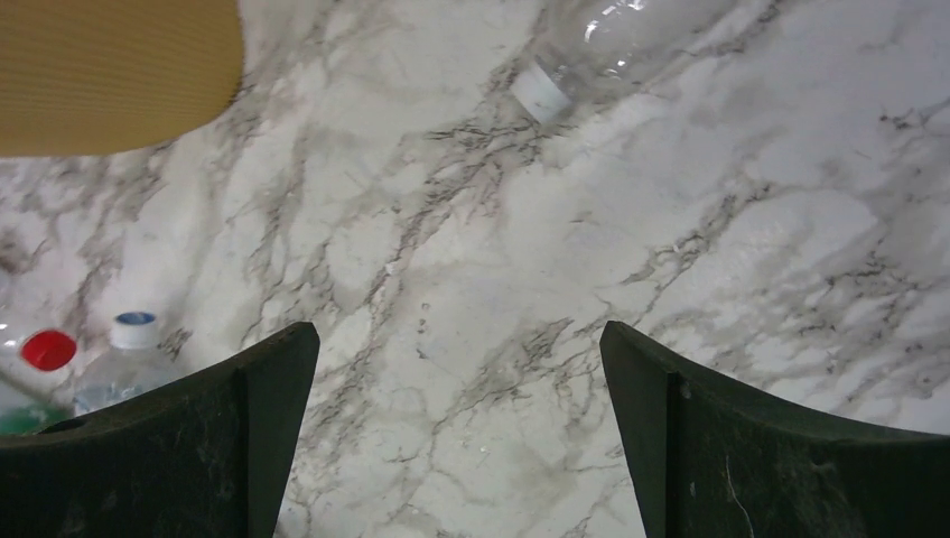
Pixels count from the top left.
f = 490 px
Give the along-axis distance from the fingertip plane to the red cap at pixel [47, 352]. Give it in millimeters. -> I'd say 119 mm.
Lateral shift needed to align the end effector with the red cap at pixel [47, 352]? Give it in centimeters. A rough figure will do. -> Should be 34 cm to the left.
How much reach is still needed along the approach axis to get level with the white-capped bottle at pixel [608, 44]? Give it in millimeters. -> About 204 mm.
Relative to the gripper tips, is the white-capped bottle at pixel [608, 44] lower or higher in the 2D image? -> In the 2D image, the white-capped bottle at pixel [608, 44] appears higher than the gripper tips.
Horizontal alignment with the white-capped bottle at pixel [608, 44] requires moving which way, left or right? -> Going by the photo, right.
